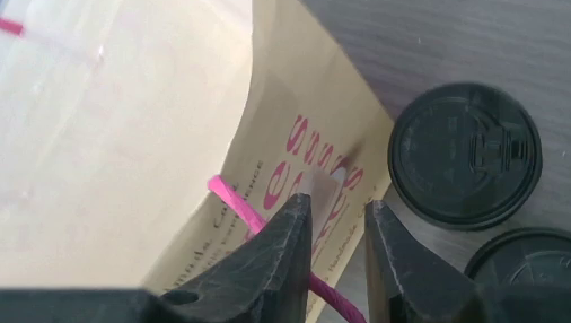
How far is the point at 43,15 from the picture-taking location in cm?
23.1

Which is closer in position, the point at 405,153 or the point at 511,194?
the point at 511,194

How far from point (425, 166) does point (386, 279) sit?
205 mm

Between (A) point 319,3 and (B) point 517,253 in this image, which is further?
(A) point 319,3

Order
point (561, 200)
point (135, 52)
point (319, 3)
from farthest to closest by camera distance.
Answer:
1. point (319, 3)
2. point (561, 200)
3. point (135, 52)

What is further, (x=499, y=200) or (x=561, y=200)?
(x=561, y=200)

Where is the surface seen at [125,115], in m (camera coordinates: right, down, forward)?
(-0.072, -0.021, 0.232)

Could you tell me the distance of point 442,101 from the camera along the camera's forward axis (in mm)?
284

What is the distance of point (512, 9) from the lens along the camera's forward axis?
0.390 meters

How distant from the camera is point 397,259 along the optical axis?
3.71 inches

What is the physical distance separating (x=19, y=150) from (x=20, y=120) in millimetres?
14

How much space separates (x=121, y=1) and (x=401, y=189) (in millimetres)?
175

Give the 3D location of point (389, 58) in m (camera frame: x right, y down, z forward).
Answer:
(0.093, -0.092, 0.425)

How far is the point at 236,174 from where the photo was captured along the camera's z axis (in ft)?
0.537

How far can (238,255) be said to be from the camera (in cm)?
10.1

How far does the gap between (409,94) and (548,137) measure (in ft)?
0.389

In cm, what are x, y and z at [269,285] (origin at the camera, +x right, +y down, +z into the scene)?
(-0.2, 2.1, 8.4)

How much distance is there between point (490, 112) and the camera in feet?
0.886

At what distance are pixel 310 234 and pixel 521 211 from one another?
0.900 feet

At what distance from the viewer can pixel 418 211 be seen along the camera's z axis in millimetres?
277

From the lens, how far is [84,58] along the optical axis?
0.760ft

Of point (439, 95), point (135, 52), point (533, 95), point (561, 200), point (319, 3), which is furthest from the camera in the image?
point (319, 3)

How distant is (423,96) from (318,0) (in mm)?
218
